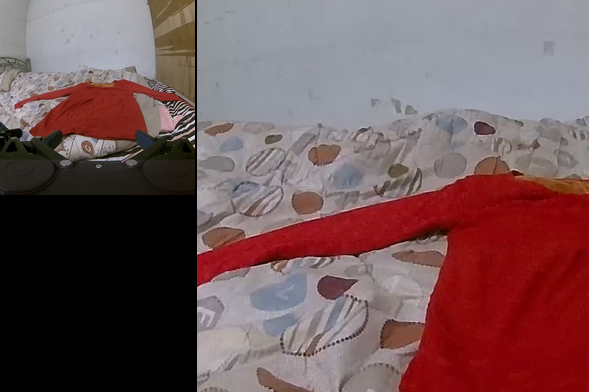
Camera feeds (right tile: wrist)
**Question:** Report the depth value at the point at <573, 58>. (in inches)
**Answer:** approximately 64 in

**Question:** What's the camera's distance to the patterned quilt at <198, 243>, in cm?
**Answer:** approximately 68 cm

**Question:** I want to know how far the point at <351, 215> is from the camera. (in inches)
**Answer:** approximately 28 in

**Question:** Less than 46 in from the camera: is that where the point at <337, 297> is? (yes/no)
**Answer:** yes

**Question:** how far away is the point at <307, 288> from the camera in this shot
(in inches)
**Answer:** approximately 20 in

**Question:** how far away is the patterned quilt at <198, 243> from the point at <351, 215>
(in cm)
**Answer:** approximately 23 cm

